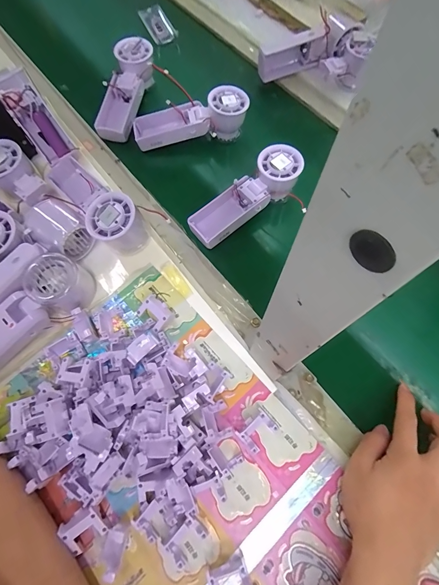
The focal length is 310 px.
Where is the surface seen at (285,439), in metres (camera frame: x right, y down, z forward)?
(0.067, 0.148, 0.313)

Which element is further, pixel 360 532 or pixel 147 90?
pixel 147 90

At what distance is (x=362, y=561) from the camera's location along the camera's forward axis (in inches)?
9.68

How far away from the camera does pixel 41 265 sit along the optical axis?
33.4 centimetres

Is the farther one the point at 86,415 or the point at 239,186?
the point at 239,186

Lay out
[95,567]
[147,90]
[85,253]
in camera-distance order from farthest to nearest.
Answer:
[147,90] > [85,253] > [95,567]

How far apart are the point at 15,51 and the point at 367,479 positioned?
34.19 inches

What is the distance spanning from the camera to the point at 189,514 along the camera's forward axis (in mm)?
283

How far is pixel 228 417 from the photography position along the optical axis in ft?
1.053

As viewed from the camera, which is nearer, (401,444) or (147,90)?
(401,444)

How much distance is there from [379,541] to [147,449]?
204 millimetres

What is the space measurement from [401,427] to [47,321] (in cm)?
38.2

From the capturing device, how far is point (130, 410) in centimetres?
30.6

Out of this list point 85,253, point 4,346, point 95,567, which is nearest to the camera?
point 95,567

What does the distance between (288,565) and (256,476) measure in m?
0.074

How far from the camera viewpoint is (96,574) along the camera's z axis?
0.279 meters

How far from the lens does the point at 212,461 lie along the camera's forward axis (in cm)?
29.6

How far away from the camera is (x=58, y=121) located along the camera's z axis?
444mm

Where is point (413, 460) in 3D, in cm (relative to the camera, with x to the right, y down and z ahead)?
(17.5, 15.1, 28.0)

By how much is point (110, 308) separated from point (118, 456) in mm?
155

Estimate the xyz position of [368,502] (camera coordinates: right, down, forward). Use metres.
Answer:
(0.127, 0.179, 0.266)

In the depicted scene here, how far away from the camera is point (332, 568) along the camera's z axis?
27.7 centimetres

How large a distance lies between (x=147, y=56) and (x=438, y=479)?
646 mm
